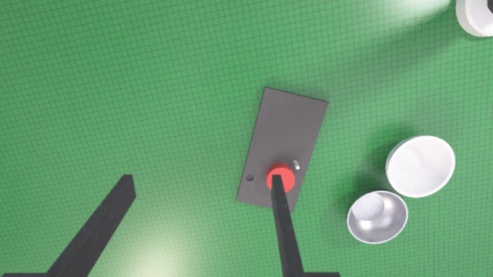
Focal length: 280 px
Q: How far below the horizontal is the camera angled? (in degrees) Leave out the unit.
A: 73
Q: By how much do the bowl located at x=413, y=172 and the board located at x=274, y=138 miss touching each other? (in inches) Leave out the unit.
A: 4
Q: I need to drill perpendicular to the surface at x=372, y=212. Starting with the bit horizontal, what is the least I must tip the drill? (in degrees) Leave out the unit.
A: 90
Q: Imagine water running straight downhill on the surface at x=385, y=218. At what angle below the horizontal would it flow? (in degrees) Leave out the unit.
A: 43
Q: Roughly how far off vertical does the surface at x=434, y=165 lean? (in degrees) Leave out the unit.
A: 36
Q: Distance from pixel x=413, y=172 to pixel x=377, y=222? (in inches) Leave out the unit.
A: 4
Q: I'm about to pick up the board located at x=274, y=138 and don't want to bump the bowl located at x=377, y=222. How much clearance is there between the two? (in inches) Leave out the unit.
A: 3
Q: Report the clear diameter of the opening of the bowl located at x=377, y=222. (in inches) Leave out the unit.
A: 3
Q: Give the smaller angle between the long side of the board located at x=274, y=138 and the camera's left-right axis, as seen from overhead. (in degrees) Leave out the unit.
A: 77
